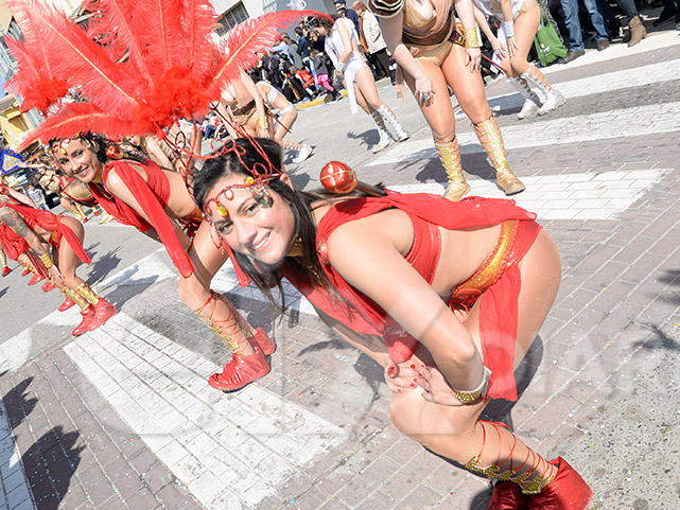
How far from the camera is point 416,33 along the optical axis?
4333 mm

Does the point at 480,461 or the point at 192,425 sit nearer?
the point at 480,461

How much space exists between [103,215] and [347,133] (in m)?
6.83

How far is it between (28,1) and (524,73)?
17.9ft

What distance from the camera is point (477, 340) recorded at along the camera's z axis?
197 centimetres

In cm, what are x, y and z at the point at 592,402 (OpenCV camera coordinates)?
(115, 67, 254)

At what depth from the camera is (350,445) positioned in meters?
2.98

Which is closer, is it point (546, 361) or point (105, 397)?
point (546, 361)

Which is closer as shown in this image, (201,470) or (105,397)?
(201,470)

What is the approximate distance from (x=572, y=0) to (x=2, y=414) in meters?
9.46

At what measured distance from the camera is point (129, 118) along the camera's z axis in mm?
2706

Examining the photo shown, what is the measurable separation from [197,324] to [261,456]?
245 centimetres

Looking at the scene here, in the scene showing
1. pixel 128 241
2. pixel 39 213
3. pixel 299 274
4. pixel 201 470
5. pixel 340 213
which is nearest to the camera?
pixel 340 213

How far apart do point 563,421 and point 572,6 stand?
849cm

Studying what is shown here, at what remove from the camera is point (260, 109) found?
6354 mm

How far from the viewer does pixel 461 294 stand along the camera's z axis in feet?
7.30

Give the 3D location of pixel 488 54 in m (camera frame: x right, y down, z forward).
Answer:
(2.86, -3.85, 10.88)

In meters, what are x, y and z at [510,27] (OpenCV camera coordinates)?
(1.64, -2.18, 5.42)

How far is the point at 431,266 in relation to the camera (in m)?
1.98

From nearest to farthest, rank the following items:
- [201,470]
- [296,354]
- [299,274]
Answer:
[299,274] < [201,470] < [296,354]

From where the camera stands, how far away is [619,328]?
2.90 m

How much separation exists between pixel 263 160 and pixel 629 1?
8448 millimetres

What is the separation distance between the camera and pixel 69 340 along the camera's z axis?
21.5 feet
